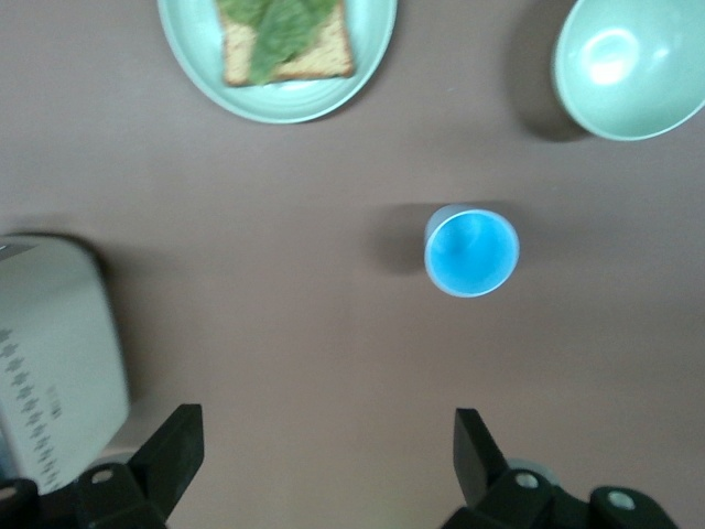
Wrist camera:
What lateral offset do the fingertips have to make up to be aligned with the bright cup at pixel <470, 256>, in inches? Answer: Right by 5.0 inches
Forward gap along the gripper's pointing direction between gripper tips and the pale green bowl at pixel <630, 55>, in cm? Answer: ~22.9 centimeters
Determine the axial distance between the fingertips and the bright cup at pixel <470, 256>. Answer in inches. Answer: ~10.9 inches
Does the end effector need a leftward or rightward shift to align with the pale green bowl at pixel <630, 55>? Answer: Right
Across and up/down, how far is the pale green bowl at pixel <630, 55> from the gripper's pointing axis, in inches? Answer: Right by 9.9 inches and up by 9.1 inches
